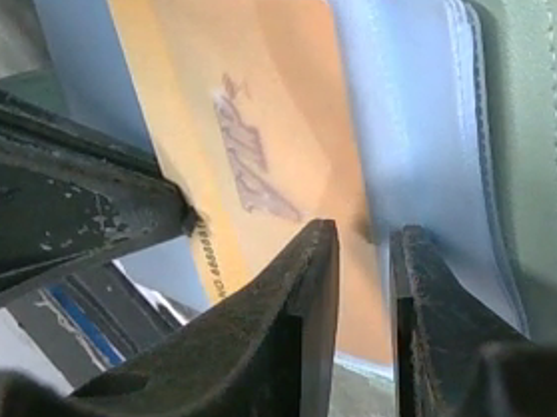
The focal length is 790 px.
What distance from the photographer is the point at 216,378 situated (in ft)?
0.264

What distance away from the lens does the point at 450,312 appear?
9.6cm

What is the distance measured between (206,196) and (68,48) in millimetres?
54

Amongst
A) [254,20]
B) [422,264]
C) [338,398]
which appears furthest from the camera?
[338,398]

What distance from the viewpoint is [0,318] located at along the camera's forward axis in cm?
38.7

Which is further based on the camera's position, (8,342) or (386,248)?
(8,342)

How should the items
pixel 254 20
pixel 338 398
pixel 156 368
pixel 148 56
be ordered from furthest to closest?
pixel 338 398 > pixel 148 56 > pixel 254 20 > pixel 156 368

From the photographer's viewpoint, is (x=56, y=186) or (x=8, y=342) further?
(x=8, y=342)

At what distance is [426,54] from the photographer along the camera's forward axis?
0.395 ft

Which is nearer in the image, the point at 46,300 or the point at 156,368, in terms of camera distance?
the point at 156,368

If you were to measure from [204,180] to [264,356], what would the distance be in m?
0.094

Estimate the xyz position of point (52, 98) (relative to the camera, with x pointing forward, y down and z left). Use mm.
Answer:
(233, -32, 63)

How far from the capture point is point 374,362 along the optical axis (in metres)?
0.173

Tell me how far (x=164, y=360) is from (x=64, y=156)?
0.096 metres

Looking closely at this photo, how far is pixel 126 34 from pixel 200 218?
1.76 inches

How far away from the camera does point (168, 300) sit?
25.1 cm

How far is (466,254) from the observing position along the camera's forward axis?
0.447ft

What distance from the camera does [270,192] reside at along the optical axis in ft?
0.543

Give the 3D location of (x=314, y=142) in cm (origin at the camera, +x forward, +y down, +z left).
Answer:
(14.9, -1.3, -0.7)

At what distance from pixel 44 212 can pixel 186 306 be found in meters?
0.058

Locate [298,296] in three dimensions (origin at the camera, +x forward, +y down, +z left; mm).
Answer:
(108, 12, -3)

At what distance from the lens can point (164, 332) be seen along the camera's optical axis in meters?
0.266

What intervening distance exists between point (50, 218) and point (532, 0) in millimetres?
117
